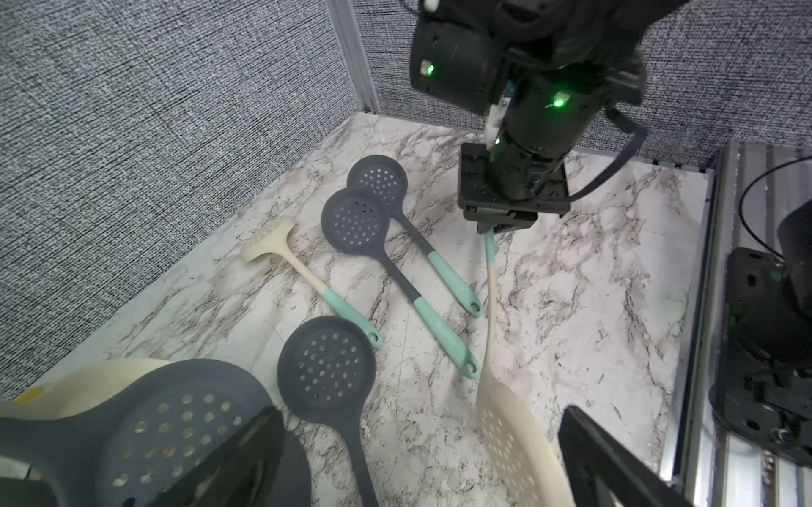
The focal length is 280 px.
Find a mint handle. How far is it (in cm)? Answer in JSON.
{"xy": [331, 294], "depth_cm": 37.0}
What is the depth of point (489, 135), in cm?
21.5
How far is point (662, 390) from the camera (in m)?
0.27
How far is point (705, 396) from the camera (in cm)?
25.4
